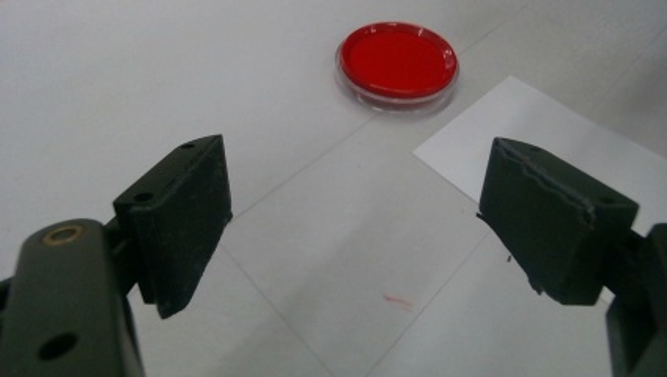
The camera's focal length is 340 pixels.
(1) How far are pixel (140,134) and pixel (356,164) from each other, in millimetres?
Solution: About 127 mm apart.
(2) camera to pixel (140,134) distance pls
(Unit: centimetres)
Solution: 19.9 cm.
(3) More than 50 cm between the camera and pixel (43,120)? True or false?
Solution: false
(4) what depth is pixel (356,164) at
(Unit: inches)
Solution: It's about 7.5 in away.
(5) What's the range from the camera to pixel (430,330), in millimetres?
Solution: Looks like 142 mm.
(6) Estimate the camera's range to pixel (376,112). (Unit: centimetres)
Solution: 21.3 cm from the camera.
